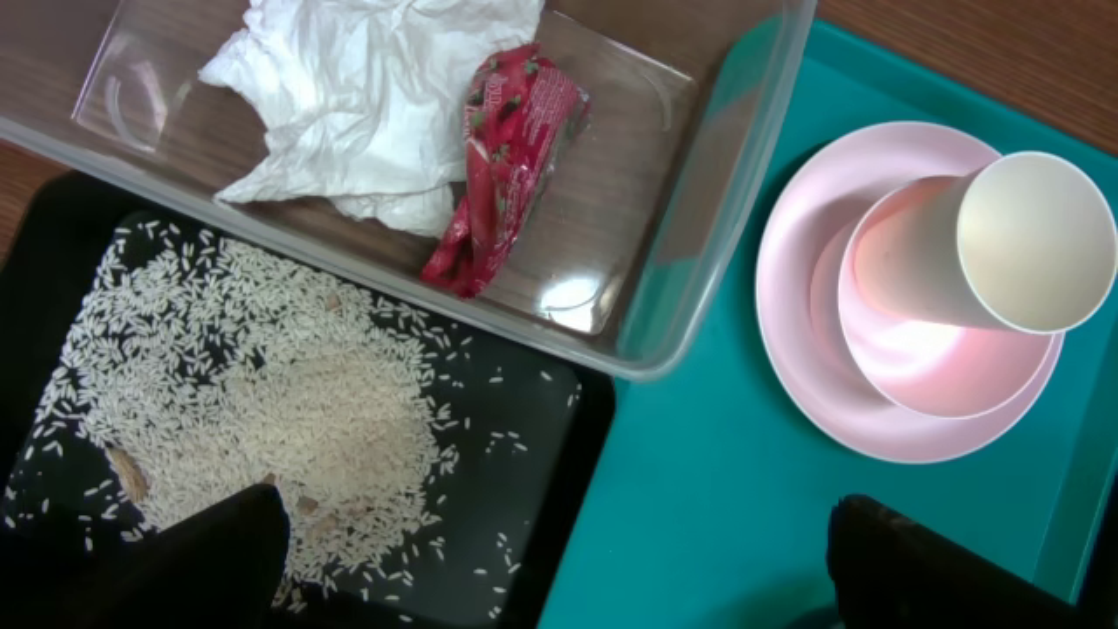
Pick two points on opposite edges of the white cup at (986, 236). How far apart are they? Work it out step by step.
Physical size ~ 6.7 cm
Opposite edges: (986, 166), (986, 327)
Size in the image = 327 - 166 = 161 px
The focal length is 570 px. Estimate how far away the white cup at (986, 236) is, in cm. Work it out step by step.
Distance = focal length * physical size / size in the image = 570 * 6.7 / 161 = 23.7 cm
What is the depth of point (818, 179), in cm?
31.5
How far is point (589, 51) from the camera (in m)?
0.309
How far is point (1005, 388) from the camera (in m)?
0.294
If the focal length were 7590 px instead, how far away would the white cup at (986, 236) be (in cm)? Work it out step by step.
Distance = focal length * physical size / size in the image = 7590 * 6.7 / 161 = 315.9 cm
